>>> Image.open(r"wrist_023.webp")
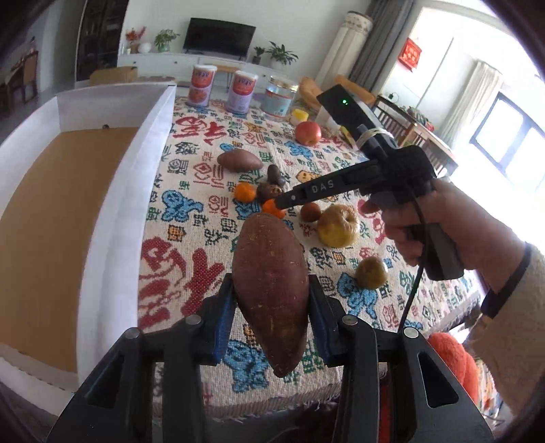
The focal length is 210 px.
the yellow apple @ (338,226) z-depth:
275 millimetres.
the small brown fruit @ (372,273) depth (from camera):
255 millimetres.
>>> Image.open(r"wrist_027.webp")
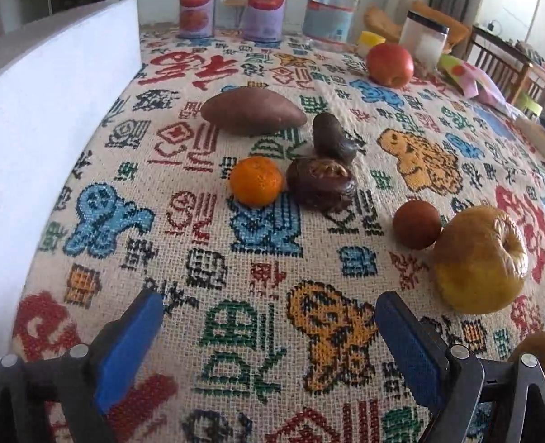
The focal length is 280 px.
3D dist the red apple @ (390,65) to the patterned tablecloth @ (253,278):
327 millimetres.
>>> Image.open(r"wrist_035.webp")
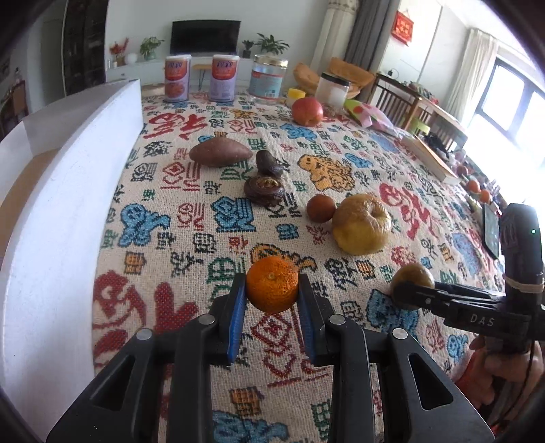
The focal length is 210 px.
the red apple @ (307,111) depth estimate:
376 millimetres.
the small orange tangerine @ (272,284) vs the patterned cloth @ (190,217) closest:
The small orange tangerine.
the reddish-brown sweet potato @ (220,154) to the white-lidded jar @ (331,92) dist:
411 millimetres.
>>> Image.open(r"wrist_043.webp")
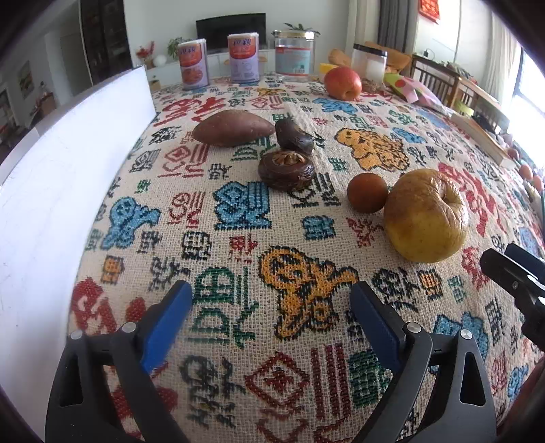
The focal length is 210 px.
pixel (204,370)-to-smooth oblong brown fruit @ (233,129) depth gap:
100 millimetres.
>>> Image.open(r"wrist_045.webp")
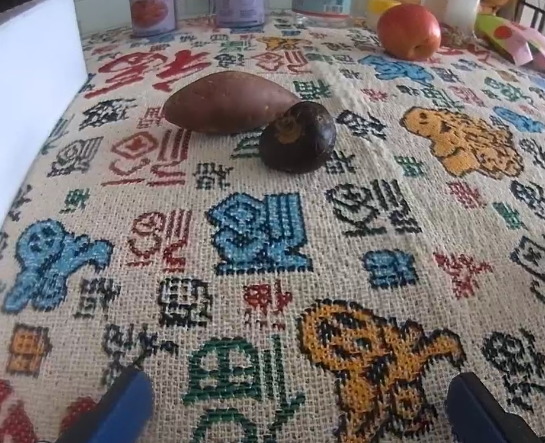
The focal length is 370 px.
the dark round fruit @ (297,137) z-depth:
182 millimetres.
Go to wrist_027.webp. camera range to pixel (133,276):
131 millimetres.
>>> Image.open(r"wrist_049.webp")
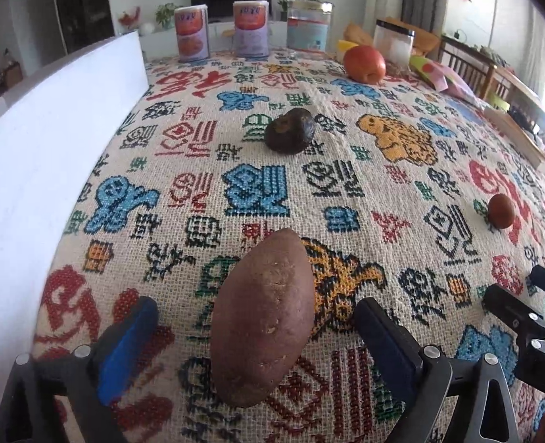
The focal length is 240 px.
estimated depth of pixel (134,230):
137 millimetres.
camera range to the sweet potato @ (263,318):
77 millimetres.
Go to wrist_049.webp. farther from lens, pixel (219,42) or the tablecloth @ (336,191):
Pixel (219,42).
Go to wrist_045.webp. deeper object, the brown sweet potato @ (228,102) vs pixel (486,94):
Pixel (486,94).
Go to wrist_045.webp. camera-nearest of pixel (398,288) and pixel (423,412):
Pixel (423,412).
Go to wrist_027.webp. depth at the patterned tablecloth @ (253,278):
142 millimetres.
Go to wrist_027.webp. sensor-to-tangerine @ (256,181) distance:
156 millimetres.
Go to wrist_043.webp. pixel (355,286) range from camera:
104 millimetres.
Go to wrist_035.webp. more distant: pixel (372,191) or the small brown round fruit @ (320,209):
Pixel (372,191).
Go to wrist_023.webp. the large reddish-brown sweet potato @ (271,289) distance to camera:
95 millimetres.
